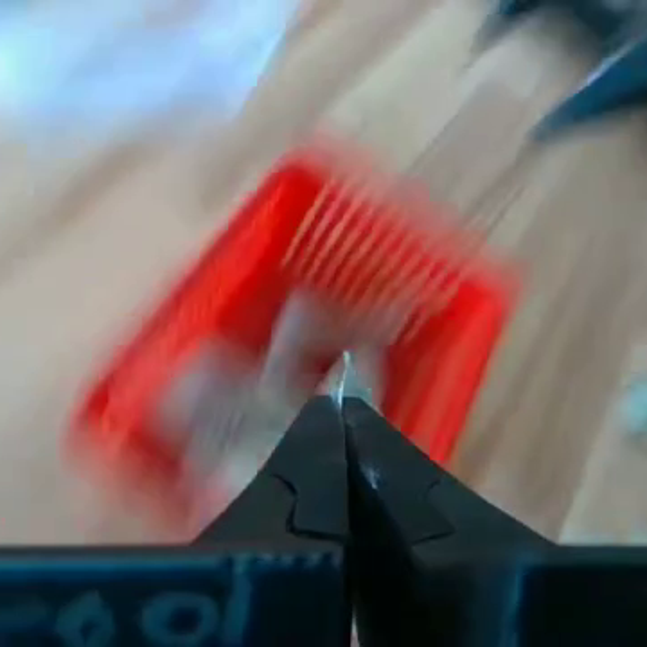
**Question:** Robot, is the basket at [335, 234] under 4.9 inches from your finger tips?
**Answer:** Nope

